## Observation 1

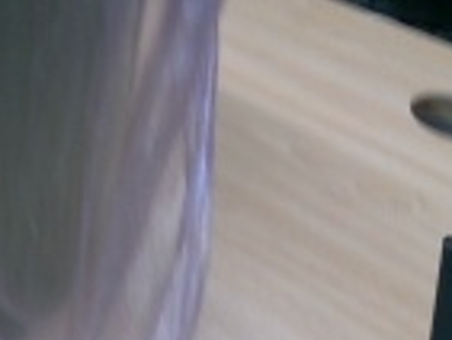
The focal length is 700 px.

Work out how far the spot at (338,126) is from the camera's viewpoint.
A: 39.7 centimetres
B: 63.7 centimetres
A
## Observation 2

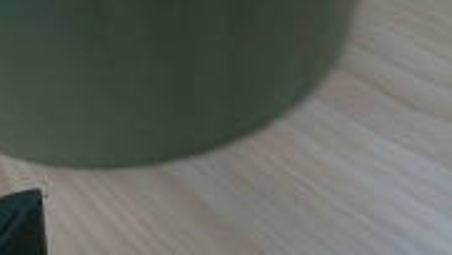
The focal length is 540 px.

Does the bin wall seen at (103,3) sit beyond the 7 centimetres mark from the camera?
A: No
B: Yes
B
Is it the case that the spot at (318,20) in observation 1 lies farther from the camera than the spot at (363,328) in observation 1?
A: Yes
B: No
A
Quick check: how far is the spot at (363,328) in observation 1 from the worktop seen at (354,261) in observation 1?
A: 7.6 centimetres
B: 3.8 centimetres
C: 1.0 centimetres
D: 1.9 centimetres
B
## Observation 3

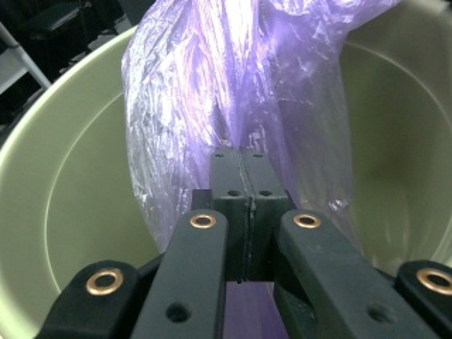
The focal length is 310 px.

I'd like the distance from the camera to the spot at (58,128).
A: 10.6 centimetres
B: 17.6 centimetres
B
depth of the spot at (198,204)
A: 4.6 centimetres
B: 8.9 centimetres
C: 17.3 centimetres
B
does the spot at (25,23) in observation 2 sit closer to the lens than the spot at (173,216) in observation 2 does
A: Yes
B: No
A
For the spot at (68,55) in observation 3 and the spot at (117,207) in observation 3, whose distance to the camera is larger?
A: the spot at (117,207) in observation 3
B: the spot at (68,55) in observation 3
B
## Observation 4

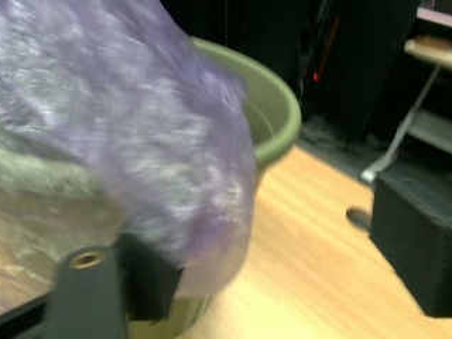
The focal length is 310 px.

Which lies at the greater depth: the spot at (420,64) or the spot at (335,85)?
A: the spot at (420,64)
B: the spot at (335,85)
B
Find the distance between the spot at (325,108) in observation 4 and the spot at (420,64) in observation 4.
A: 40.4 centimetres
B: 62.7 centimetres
B
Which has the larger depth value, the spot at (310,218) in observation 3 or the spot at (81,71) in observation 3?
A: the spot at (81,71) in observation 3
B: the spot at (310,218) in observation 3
A
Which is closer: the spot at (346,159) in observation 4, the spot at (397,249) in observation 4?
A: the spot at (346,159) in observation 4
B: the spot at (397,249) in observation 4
B
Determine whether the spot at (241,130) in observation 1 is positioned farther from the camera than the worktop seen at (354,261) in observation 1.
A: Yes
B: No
A
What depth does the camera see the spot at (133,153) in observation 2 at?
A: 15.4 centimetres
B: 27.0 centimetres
A
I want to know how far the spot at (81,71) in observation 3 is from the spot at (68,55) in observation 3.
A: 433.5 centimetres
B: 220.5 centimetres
B
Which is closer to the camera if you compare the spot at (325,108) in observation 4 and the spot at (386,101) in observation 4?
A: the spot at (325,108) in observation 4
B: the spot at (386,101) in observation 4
B
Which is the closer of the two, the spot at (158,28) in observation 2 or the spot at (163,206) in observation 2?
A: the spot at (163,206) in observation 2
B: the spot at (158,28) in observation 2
B
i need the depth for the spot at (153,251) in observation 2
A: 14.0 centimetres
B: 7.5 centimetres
A
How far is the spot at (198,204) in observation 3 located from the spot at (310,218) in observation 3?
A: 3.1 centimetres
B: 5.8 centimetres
A
